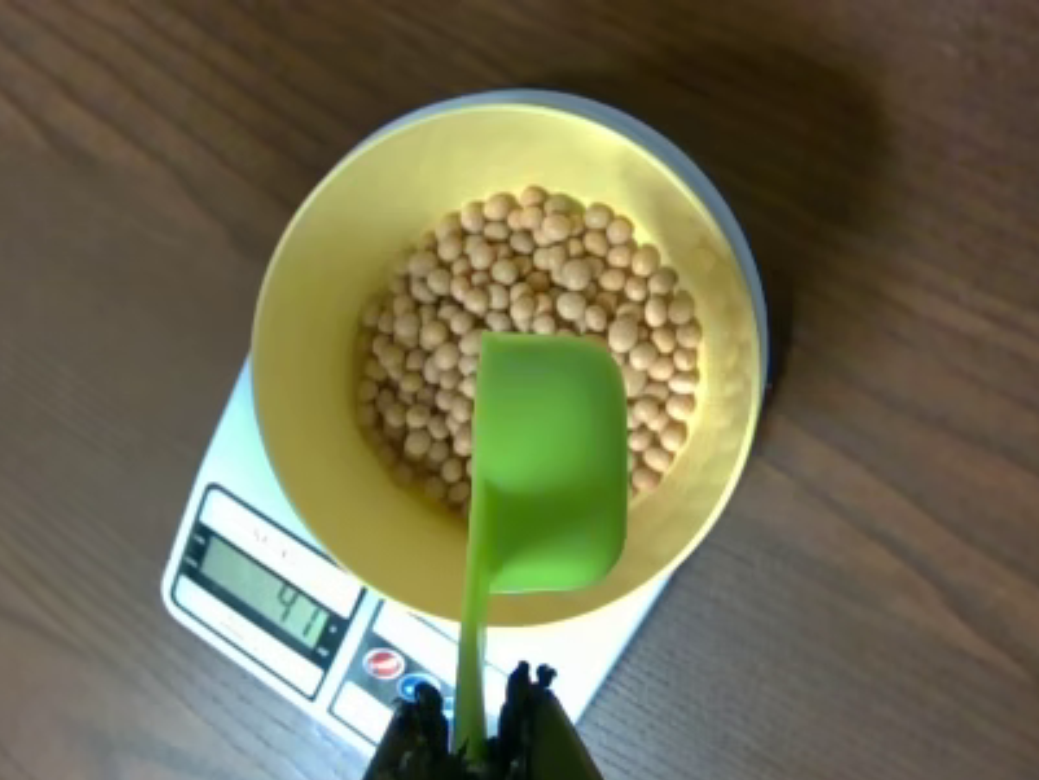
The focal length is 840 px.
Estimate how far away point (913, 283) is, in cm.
23.3
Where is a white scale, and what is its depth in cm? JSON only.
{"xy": [314, 633], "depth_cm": 29.3}
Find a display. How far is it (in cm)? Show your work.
Pixel: (234, 571)
Edges: (206, 553), (322, 632)
Apparent span = √((322 − 206)² + (632 − 553)²) = 140 px
Physical span ≈ 5.1 cm
Distance from the camera = focal length × physical span / apparent span = 840 × 5.1 / 140 = 30.6 cm
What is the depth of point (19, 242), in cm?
32.8
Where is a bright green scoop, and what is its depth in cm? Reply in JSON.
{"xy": [550, 405], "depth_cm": 12.3}
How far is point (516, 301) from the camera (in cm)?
21.6
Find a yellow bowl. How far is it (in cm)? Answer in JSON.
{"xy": [503, 141], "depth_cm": 19.5}
